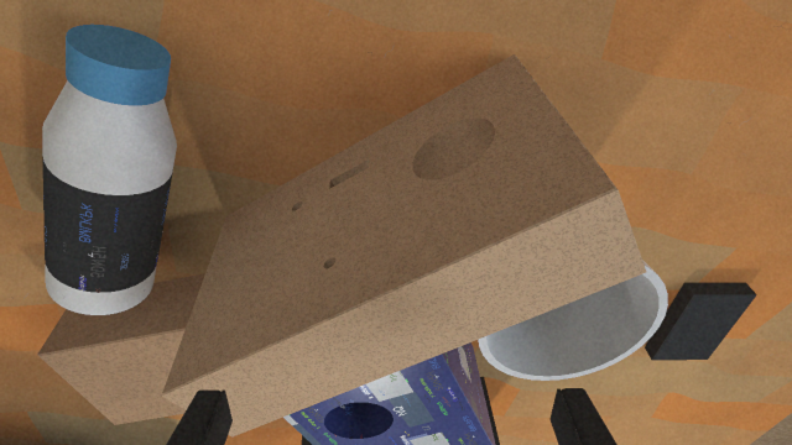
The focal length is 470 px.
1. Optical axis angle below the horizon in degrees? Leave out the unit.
52
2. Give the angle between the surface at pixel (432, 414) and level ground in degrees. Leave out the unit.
0
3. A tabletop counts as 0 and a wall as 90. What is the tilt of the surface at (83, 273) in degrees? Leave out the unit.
0
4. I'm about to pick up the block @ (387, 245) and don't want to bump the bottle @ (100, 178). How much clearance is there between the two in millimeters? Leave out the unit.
23
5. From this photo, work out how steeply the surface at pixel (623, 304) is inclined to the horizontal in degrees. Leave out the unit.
82
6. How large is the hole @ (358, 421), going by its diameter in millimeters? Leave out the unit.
32
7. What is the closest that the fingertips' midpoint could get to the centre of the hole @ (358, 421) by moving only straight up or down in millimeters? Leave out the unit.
108
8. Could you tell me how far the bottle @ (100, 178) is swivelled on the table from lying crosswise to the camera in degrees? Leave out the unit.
67
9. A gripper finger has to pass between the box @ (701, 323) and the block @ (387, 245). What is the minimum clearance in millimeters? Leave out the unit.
149
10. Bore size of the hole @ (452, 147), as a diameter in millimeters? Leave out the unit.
31
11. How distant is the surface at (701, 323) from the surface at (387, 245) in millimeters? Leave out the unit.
237
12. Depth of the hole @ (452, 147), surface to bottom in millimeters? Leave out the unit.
6
